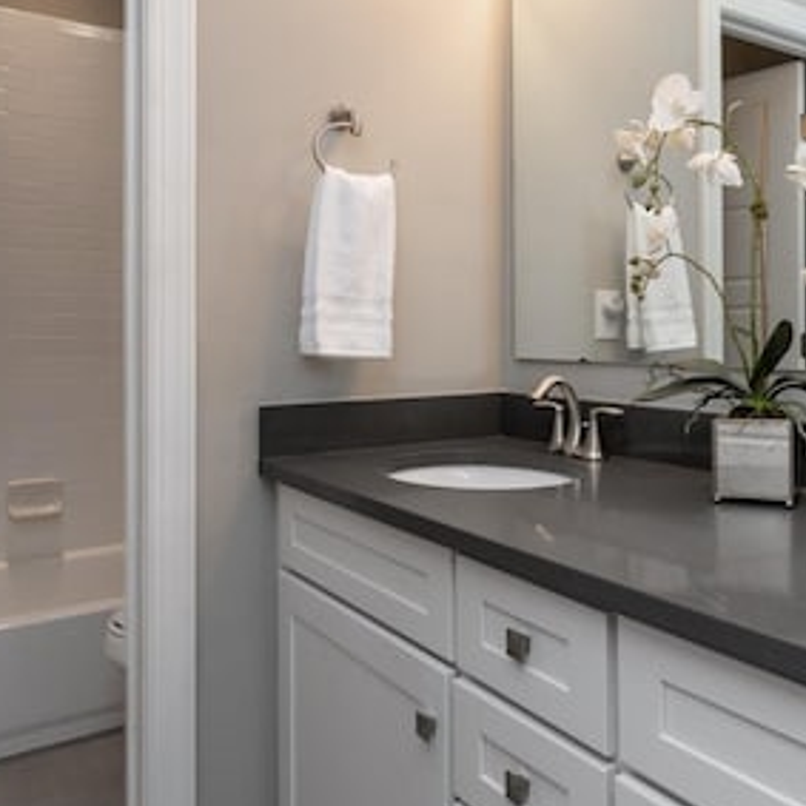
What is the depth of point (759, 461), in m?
1.21
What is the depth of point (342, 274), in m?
1.62
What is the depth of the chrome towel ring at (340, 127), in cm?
169.1
